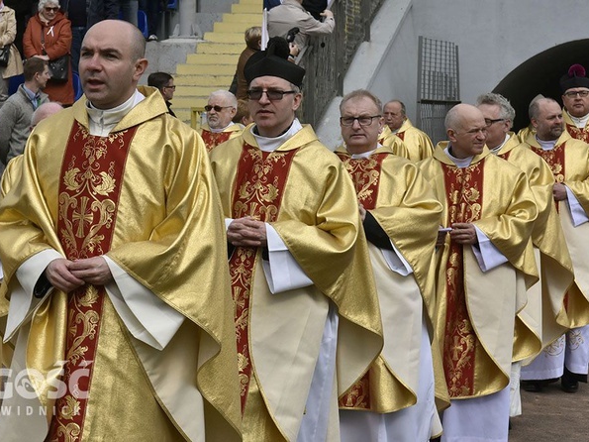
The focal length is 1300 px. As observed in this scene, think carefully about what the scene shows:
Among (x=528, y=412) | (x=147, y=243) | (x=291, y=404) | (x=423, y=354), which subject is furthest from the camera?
(x=528, y=412)

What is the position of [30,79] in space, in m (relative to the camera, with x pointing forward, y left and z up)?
(11.04, 2.25, 1.20)

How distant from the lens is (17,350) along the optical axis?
516cm

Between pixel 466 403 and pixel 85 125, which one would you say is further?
pixel 466 403

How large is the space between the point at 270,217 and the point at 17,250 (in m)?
1.47

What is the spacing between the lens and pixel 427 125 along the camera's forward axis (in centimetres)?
1706

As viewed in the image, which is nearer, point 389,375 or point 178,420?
point 178,420

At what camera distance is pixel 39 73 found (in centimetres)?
1106

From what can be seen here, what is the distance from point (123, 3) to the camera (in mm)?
15462

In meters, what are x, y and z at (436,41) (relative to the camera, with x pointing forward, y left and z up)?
(17.08, -1.86, 2.36)

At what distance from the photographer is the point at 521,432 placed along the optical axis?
28.5 ft

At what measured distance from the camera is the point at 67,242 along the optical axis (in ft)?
16.8

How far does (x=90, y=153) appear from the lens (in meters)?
5.15

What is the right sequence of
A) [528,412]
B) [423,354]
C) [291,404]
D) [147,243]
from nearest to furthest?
[147,243]
[291,404]
[423,354]
[528,412]

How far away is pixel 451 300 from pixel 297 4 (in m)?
5.61

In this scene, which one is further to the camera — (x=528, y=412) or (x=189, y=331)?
(x=528, y=412)

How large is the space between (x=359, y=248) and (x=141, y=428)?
5.75ft

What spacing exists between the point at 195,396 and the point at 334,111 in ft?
31.0

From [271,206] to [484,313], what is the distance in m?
2.26

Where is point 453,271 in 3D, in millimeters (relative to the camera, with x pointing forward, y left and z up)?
(7925, -971, -305)

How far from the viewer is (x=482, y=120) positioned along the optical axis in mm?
7946

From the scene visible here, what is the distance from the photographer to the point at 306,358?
6094 mm

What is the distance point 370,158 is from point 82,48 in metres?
2.56
